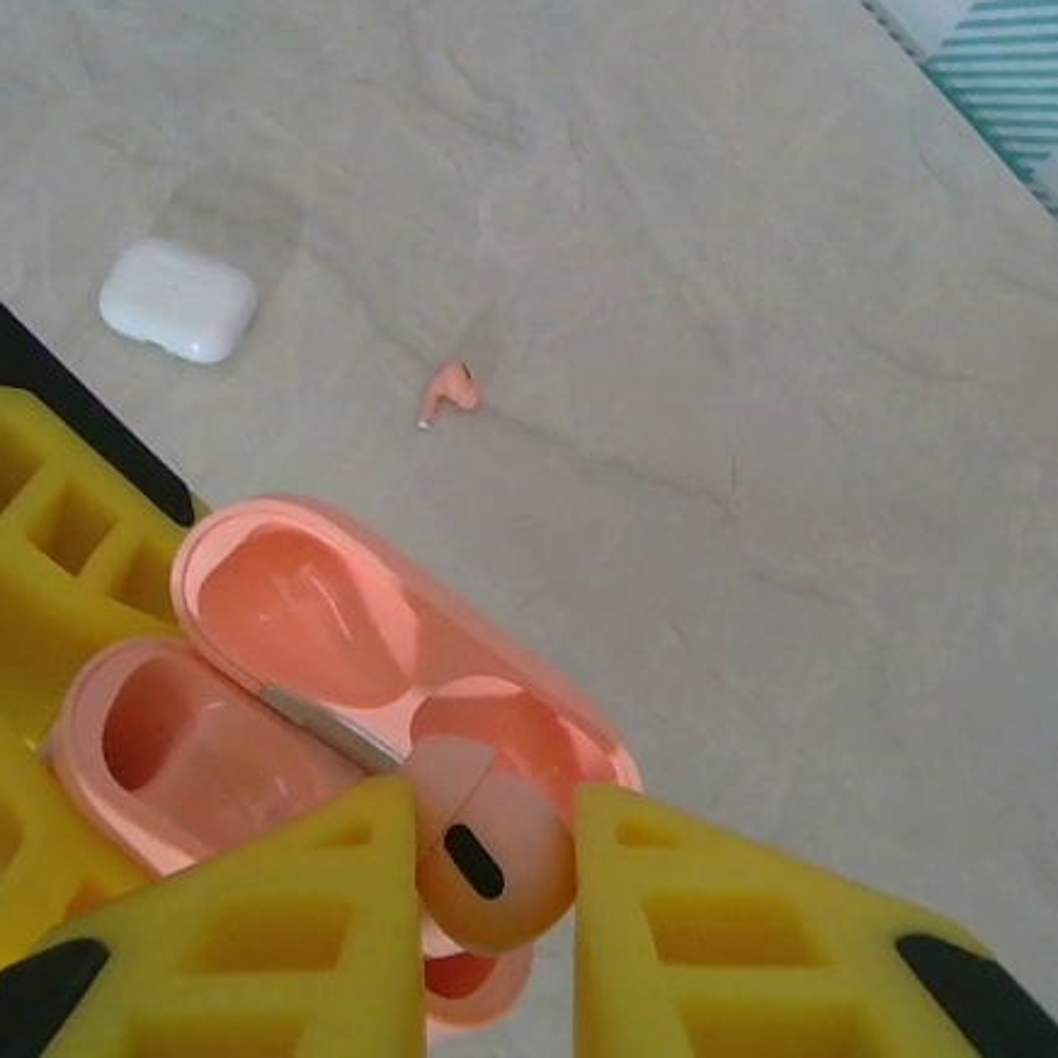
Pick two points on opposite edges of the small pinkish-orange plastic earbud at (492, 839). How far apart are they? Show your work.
Real span ≈ 1.8 cm
Opposite edges: (481, 744), (506, 951)
Span in the image = √((506 − 481)² + (951 − 744)²) = 209 px
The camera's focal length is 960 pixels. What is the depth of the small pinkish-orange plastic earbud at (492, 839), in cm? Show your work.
Depth = focal length × real span ÷ span in the image = 960 × 1.8 ÷ 209 = 8.3 cm
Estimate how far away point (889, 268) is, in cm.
47.8
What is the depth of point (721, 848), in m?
0.075
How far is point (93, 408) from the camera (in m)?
0.116
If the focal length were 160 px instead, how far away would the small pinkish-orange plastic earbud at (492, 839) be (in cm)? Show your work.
Depth = focal length × real span ÷ span in the image = 160 × 1.8 ÷ 209 = 1.4 cm
